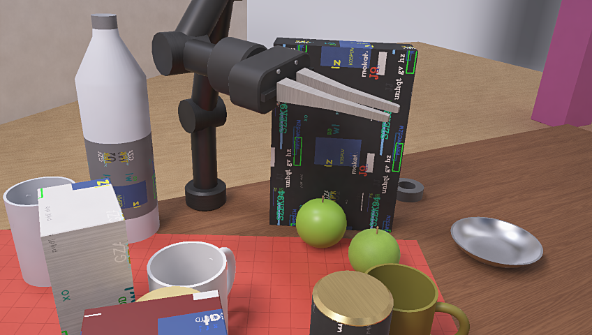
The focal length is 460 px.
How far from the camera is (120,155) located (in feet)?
2.017

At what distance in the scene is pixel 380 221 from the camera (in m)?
0.722

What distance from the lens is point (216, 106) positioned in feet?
2.342

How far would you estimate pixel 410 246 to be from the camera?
0.694 m

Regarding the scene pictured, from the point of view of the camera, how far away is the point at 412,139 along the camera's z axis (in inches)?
112.05

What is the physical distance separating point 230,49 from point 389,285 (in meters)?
0.322

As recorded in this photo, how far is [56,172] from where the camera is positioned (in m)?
2.227

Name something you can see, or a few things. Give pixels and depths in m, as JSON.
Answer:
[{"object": "bottle", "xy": [119, 125], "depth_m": 0.599}, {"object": "box", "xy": [84, 249], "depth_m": 0.387}, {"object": "bowl", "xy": [496, 242], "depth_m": 0.710}]

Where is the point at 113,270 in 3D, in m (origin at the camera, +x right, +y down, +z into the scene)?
(-0.160, 0.090, 0.407)

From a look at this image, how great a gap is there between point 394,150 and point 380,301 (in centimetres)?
30.4

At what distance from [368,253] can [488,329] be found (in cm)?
16.3

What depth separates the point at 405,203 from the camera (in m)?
0.821

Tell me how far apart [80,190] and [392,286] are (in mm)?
347

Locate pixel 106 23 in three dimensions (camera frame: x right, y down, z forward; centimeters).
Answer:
(-23.4, -17.8, 57.2)

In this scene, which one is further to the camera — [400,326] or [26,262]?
[26,262]

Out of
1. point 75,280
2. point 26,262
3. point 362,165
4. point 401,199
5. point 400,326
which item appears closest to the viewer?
point 75,280

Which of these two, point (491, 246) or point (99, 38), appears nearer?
point (99, 38)

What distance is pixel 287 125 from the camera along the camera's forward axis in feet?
2.184
